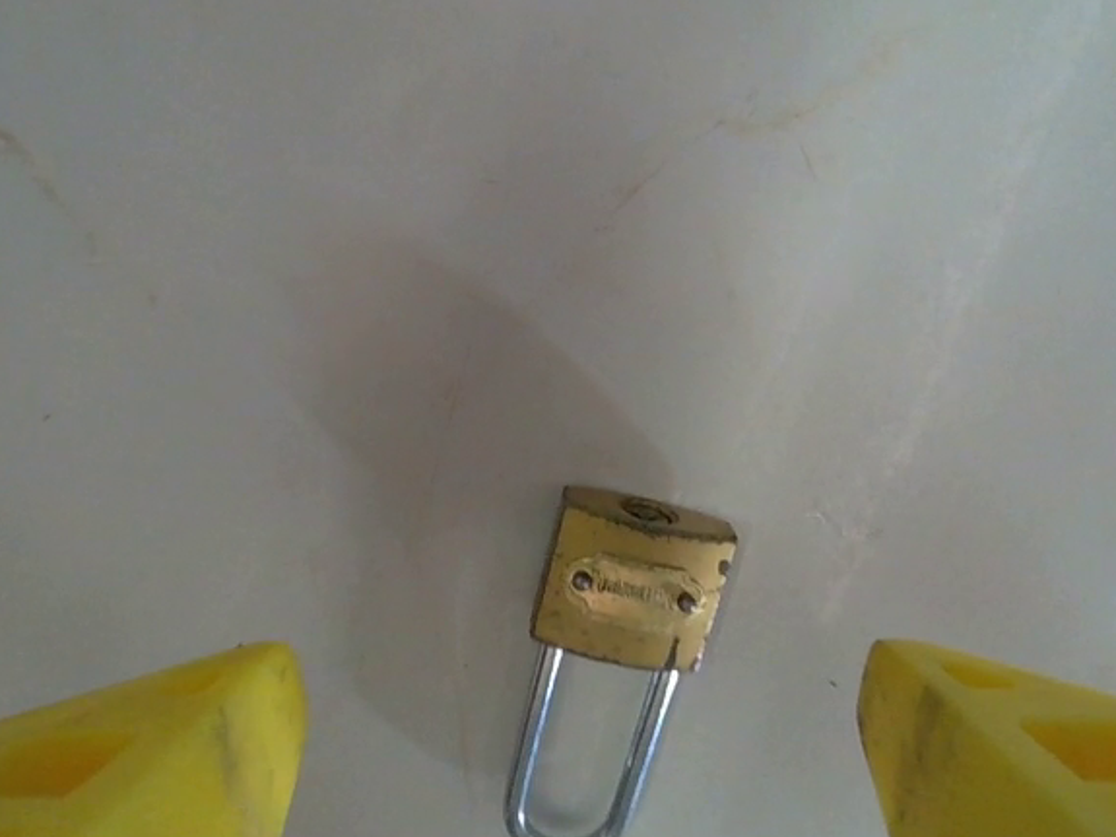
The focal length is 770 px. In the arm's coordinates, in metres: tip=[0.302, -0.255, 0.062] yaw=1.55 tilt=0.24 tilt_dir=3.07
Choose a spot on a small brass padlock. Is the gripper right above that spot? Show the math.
Small brass padlock: at (631, 593)
Where the gripper would land: (579, 575)
Offset right in the picture ~ 0.008 m
Offset up in the picture ~ -0.004 m
Picture right, in the arm's axes = (cos(yaw), sin(yaw)) = (cos(1.55), sin(1.55)) = (0.021, 1.000)
Picture up, in the arm's axes = (-sin(yaw), cos(yaw)) = (-1.000, 0.021)
Move = offset right * picture right + offset up * picture up = 0.008 * (0.021, 1.000) + (-0.004) * (-1.000, 0.021) = (0.004, 0.008) m
Goal = tip + move = (0.302, -0.255) + (0.004, 0.008) = (0.306, -0.247) m
Distance to move = sqrt(0.004**2 + 0.008**2) = 0.009 m
Lined up (within 0.02 m)? 0.009 < 0.02, so yes
